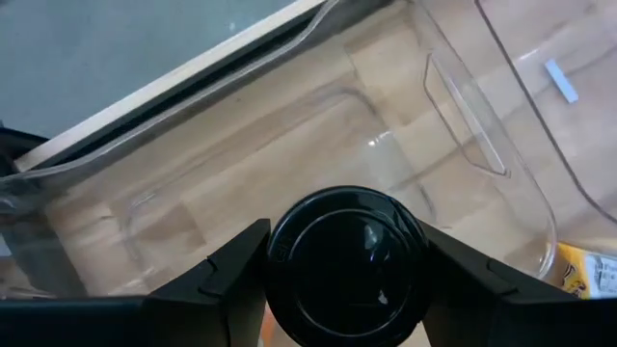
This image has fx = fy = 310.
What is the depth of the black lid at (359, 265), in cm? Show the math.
Actual size ≈ 4.1 cm
Opposite edges: (267, 264), (426, 266)
Apparent size = √((426 - 267)² + (266 - 264)²) = 159 px
Distance = focal length × actual size / apparent size = 310 × 4.1 / 159 = 8.0 cm
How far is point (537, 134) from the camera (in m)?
0.25
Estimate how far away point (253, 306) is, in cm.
8.0
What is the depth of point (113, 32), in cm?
114.4
